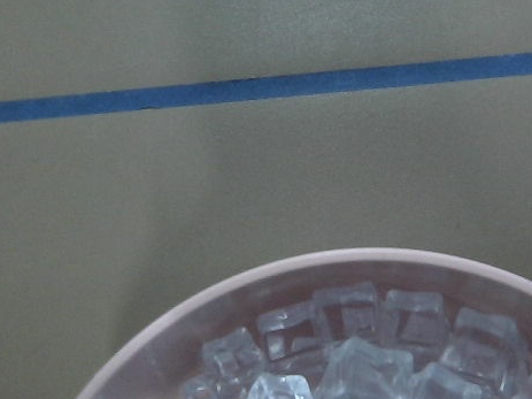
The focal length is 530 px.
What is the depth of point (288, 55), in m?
0.245
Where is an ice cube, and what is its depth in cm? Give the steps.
Pixel: (362, 386)
Edge pixels: (325, 370), (407, 393)
Span in pixels = √((407 − 325)² + (393 − 370)²) = 85 px
True span ≈ 2.9 cm
Depth = focal length × true span ÷ span in pixels = 530 × 2.9 ÷ 85 = 18.1 cm
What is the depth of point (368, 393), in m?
0.182
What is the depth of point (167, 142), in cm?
24.5
